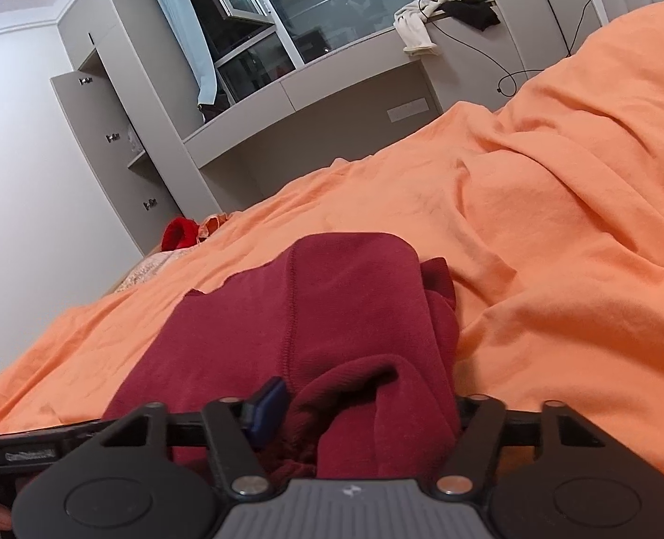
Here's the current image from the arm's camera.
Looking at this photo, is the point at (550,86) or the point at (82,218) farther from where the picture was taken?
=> The point at (82,218) lies farther out.
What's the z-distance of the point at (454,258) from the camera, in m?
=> Somewhere near 0.23 m.
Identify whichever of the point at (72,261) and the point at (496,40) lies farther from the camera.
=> That's the point at (72,261).
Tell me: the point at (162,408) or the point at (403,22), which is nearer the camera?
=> Closer: the point at (162,408)
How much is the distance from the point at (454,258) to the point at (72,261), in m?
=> ~2.10 m
